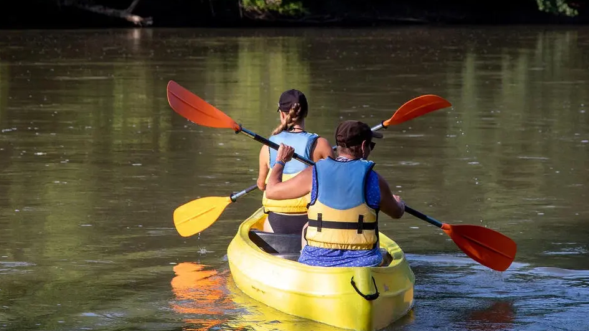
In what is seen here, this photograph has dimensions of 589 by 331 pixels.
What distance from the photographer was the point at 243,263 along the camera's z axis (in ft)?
51.6

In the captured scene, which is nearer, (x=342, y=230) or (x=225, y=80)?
(x=342, y=230)

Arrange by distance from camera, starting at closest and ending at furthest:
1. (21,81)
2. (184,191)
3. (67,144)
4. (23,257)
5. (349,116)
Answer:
(23,257) < (184,191) < (67,144) < (349,116) < (21,81)

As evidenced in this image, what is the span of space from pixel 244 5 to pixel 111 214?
53.7 metres

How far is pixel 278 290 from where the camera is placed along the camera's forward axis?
14.7m

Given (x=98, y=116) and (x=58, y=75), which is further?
(x=58, y=75)

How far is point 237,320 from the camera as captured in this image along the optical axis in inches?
573

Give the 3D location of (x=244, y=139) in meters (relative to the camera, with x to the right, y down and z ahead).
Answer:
(-0.54, -0.27, 28.61)

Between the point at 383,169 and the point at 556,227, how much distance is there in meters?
5.53

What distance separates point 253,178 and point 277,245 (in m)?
6.69

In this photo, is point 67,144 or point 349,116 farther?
point 349,116

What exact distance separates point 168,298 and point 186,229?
9.87 feet

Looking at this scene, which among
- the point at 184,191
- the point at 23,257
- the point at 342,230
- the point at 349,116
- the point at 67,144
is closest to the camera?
the point at 342,230

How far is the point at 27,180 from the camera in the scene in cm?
2329

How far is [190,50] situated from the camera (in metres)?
55.8

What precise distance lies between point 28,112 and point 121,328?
760 inches

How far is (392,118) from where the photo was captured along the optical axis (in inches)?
749

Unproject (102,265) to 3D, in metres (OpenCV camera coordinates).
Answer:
(-1.21, 0.63, 16.94)

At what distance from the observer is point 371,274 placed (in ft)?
45.4

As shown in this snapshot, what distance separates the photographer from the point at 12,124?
30910 millimetres

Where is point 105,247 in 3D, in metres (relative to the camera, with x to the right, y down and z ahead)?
(-1.26, 0.55, 17.97)

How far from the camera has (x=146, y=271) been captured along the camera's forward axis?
1673 cm

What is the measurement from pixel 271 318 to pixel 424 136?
14809 mm
